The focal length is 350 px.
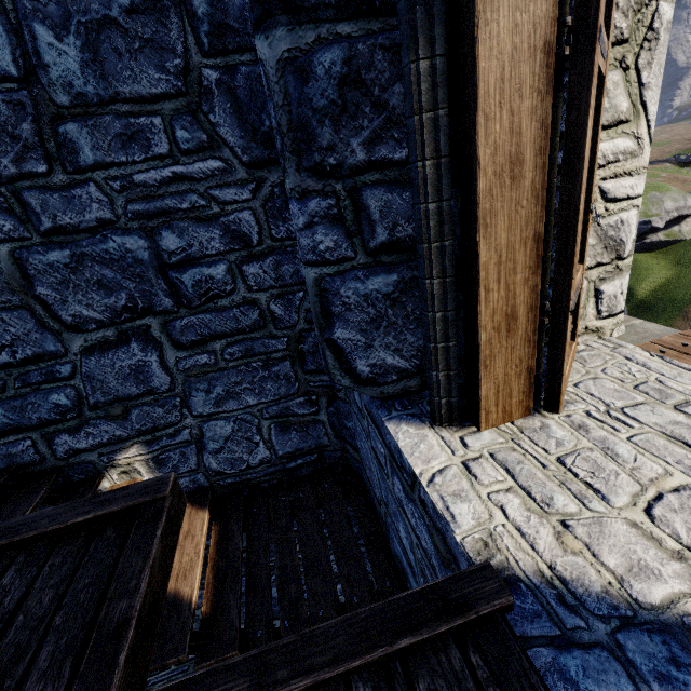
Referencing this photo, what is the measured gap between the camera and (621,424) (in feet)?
6.26

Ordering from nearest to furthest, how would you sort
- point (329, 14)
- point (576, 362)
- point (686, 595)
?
point (686, 595) → point (329, 14) → point (576, 362)

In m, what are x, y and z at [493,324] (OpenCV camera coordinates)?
(0.77, -0.11, 1.80)

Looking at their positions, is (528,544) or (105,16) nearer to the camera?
(528,544)

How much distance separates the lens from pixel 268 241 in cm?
342

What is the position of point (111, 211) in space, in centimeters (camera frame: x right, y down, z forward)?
(-204, -118, 302)

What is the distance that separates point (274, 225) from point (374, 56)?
186 cm

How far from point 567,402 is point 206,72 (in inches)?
145

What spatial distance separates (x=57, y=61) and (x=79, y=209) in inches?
41.4

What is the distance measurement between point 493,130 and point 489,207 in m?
0.30

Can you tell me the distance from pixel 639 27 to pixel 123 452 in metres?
5.45

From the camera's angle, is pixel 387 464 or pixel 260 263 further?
pixel 260 263

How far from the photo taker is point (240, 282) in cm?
349

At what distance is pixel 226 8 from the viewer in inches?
106

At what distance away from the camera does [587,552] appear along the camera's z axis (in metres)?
1.34

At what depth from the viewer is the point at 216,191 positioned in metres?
3.16

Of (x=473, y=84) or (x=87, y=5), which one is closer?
(x=473, y=84)

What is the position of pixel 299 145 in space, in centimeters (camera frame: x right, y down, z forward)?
(-24, -104, 180)

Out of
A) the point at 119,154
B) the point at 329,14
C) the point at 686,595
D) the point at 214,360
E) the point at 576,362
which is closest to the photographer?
the point at 686,595

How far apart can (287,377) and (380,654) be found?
3049mm

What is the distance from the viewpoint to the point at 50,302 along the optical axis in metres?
3.16

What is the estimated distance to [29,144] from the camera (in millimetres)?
2734

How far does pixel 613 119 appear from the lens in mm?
2131
